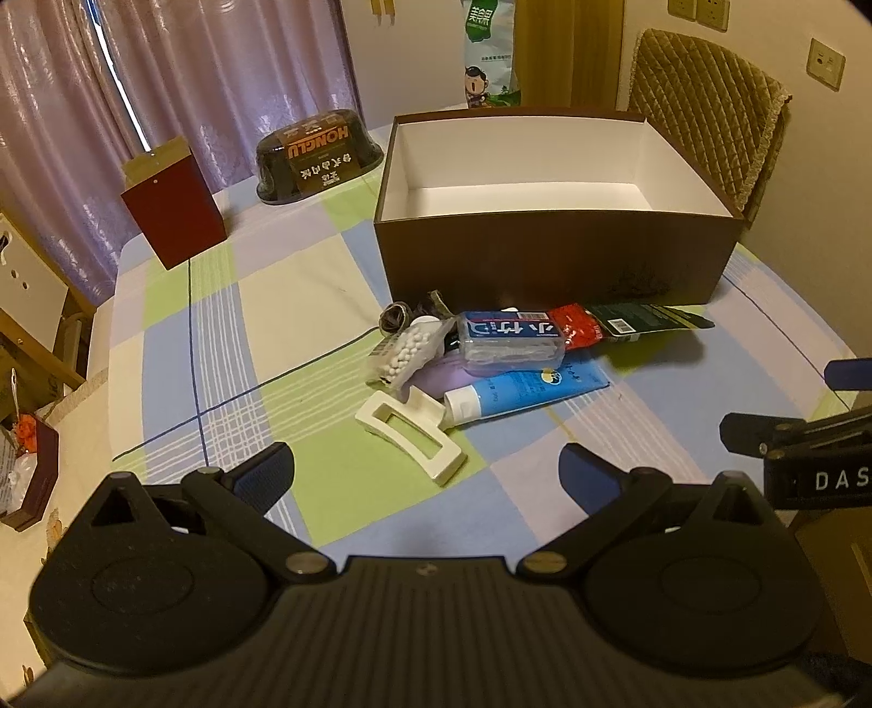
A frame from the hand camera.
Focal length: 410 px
Which side should I shove the red packet located at (582, 330) from, left or right, so it slides out of the frame across the closer side edge? Answer: Left
After a vertical flip (top swapped with bottom), which half of the image would the red packet located at (582, 330) be in, right or left? Answer: Right
